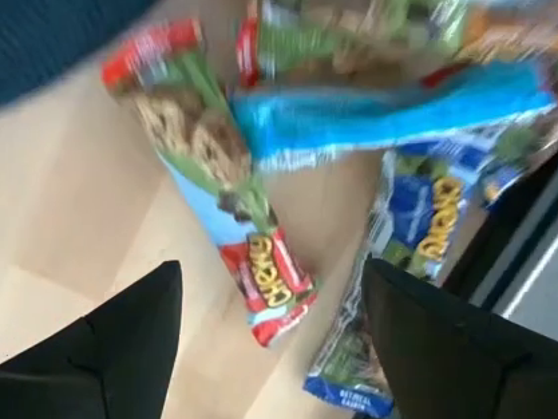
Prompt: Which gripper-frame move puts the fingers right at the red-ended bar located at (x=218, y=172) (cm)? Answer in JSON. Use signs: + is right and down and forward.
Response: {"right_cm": -1.9, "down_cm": -1.1, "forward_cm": 6.1}

